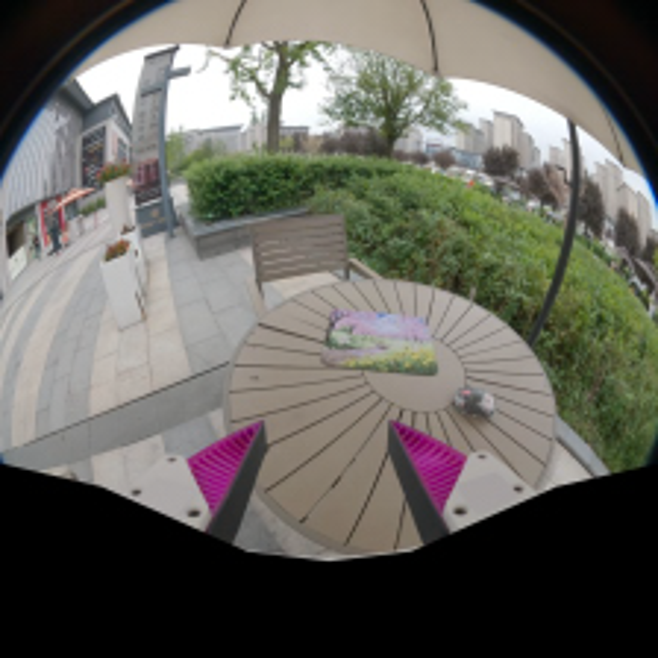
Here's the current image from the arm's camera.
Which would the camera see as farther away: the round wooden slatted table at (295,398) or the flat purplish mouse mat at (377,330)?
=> That's the flat purplish mouse mat.
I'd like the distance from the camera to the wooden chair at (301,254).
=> Roughly 1259 millimeters from the viewpoint.
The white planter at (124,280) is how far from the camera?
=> Somewhere near 1655 millimeters.
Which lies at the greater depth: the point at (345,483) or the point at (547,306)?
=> The point at (547,306), it's more distant.
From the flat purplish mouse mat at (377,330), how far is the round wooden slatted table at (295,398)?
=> Roughly 295 millimeters in a straight line.
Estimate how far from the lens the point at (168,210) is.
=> Roughly 3539 millimeters.
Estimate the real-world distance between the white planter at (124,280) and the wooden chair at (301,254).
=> Straight line: 1672 millimeters.
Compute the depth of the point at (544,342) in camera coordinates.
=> 1302 millimeters.
